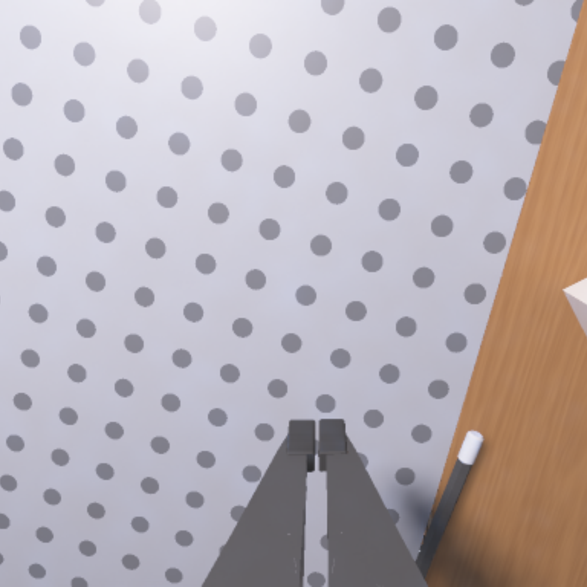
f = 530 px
- TCP aim correction toward the pencil: right 6.0cm; down 6.9cm
- the spot at <439, 245> offset left or right of the fingertips: right 5.2cm
- TCP centering move for the spot at <61, 486>: left 13.0cm; down 7.7cm
